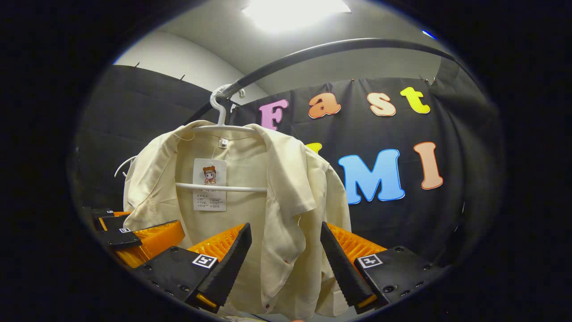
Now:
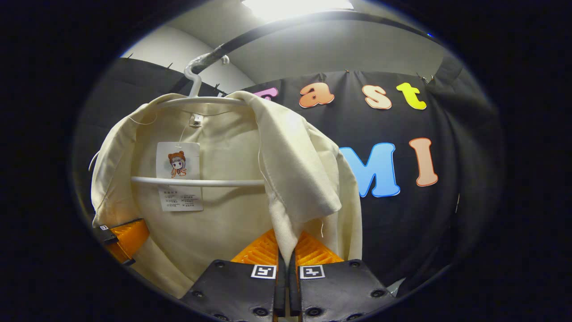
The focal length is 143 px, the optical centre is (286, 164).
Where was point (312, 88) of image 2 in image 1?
[320, 99]
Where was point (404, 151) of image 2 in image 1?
[409, 156]
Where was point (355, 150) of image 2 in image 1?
[362, 157]
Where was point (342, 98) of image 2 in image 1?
[348, 107]
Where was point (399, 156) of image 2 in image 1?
[403, 161]
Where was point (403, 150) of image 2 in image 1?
[408, 155]
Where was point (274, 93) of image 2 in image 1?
[285, 104]
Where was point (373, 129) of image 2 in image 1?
[379, 136]
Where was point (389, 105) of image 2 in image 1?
[393, 112]
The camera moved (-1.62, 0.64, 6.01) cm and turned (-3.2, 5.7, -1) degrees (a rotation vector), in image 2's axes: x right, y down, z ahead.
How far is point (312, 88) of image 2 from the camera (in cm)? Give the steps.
Same point in image 1: (320, 99)
Lens distortion: too large to triangulate
Estimated depth ≈ 83.0 cm
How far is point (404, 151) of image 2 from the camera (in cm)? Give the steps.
Same point in image 1: (409, 156)
Lens distortion: too large to triangulate
Estimated depth ≈ 55.7 cm
